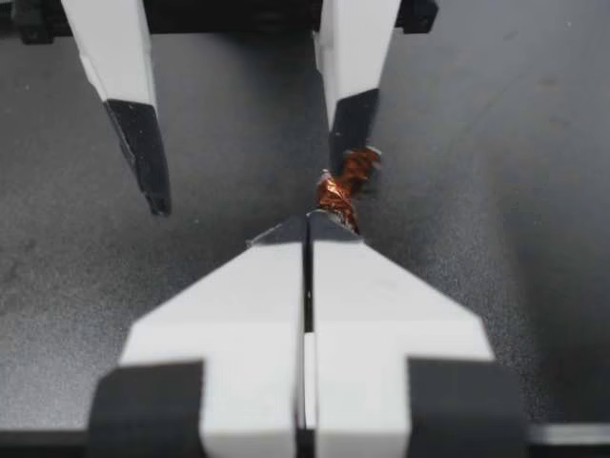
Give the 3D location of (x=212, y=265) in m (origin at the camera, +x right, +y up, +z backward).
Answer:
(-0.057, -0.018, -0.382)

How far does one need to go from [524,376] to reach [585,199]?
0.427 ft

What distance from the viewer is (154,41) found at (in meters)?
0.515

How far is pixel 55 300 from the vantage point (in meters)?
0.380

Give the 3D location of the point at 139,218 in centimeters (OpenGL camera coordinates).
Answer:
(-10.9, 1.3, -40.9)

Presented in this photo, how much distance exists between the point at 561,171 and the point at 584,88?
0.084 m

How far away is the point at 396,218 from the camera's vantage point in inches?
15.28

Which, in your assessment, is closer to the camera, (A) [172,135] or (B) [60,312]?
(B) [60,312]

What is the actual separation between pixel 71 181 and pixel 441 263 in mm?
264

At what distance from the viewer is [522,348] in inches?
13.06

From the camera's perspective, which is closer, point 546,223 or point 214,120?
point 546,223

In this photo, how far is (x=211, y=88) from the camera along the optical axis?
47.5cm

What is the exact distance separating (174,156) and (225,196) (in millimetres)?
55

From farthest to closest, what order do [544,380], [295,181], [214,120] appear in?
[214,120], [295,181], [544,380]

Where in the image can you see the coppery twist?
(340,190)

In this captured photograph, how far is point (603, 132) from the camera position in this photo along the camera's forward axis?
0.414 metres

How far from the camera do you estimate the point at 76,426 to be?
33.3 cm

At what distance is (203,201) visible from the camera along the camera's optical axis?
41.2 centimetres
